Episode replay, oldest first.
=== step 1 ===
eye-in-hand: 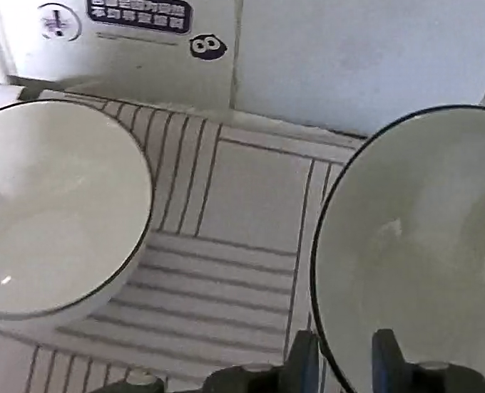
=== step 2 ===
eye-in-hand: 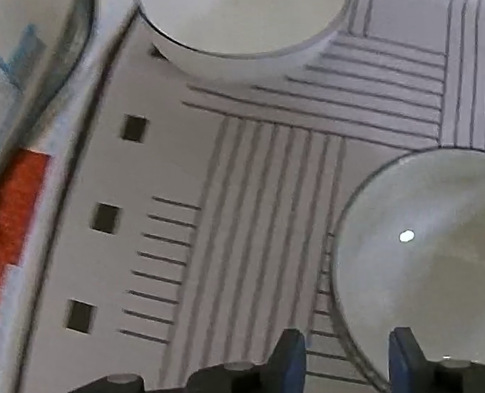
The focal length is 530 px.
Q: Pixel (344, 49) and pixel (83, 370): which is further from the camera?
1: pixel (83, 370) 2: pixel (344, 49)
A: 2
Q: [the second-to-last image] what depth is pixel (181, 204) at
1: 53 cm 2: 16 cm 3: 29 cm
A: 3
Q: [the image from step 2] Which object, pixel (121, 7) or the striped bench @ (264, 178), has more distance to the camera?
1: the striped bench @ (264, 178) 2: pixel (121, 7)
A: 2
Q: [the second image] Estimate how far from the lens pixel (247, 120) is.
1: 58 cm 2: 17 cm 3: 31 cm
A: 3
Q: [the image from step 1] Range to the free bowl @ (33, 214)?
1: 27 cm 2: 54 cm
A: 1
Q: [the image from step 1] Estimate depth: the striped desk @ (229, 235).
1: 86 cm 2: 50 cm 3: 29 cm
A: 3
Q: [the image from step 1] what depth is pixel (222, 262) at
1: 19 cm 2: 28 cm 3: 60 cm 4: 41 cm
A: 2
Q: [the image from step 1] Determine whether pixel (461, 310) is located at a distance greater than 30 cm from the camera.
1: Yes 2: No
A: 2
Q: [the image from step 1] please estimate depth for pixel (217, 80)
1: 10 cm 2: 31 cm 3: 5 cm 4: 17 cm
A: 2
